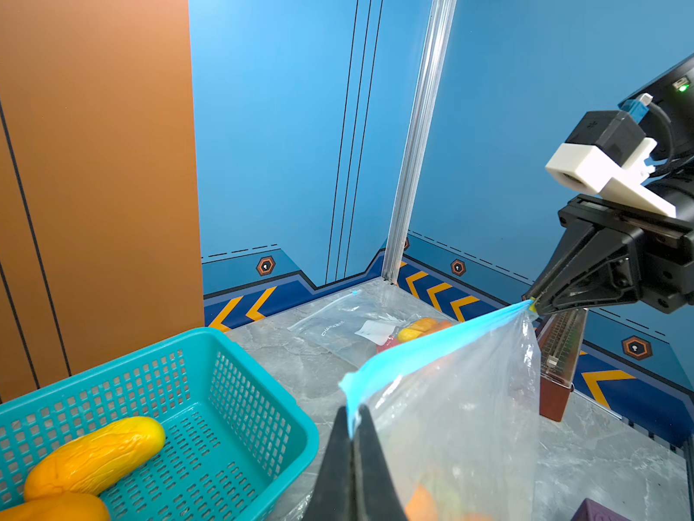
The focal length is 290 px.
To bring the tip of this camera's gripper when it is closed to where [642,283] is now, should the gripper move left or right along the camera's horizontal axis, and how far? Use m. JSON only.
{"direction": "right", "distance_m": 0.235}

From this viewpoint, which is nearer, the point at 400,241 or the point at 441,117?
the point at 441,117

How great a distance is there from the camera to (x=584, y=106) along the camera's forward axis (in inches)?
22.38

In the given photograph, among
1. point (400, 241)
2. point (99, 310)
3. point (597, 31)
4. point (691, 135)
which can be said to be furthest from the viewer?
point (400, 241)

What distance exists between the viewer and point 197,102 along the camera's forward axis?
45.9 centimetres

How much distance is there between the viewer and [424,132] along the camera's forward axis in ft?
2.69

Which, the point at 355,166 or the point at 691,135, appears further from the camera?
the point at 355,166

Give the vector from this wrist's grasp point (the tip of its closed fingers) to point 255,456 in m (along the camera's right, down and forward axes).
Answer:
(-0.120, 0.186, 0.287)

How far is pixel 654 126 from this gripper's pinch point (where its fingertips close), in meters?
0.31

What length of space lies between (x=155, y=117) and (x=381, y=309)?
0.60 meters

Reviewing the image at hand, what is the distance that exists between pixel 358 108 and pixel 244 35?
288mm

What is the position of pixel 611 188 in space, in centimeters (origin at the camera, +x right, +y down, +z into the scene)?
(20.2, -5.2, 21.6)

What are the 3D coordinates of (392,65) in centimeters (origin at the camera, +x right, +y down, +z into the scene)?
(11.1, -44.7, 70.2)

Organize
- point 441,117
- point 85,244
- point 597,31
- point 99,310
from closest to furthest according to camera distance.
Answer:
point 85,244 < point 99,310 < point 597,31 < point 441,117

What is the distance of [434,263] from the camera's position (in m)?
0.89

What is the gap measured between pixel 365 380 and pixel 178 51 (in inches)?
20.29

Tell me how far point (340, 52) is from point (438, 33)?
1.009ft

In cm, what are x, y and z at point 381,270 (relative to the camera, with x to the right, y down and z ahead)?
(11.9, 3.0, 100.0)

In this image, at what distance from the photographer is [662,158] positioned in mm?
233

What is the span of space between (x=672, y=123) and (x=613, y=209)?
71 mm

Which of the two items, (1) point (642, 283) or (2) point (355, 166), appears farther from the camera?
(2) point (355, 166)

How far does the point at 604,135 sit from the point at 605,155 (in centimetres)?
1.3

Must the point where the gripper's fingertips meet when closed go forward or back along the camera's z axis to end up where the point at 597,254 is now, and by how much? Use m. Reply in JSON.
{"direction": "forward", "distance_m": 0.129}

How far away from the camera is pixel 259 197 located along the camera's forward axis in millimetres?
590

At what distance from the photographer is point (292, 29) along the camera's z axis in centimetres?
51.6

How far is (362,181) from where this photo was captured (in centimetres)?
78.0

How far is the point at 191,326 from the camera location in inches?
23.24
